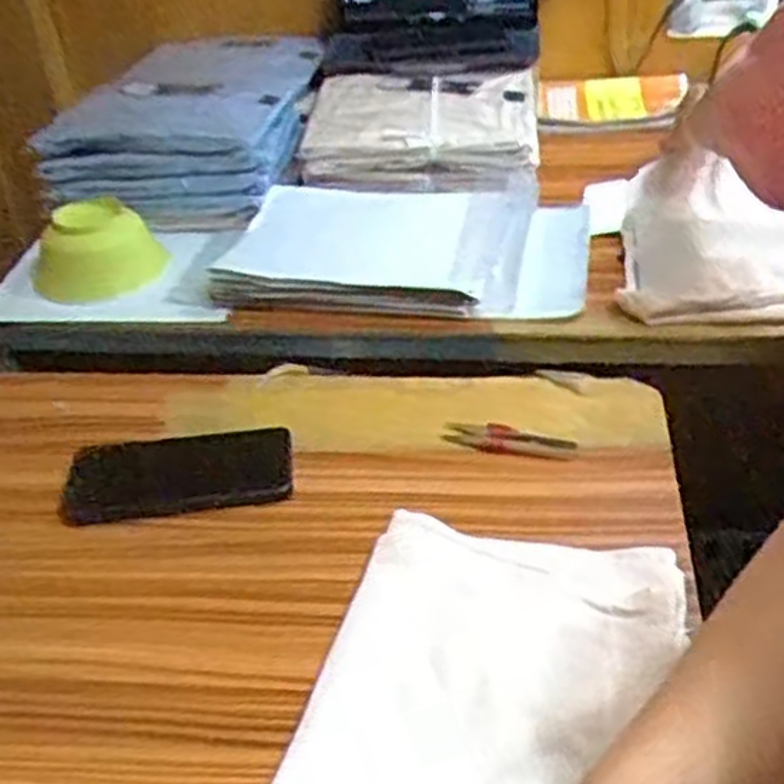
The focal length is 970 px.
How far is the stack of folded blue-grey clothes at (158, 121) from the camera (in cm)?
115.3
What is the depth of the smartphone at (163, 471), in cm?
73.2
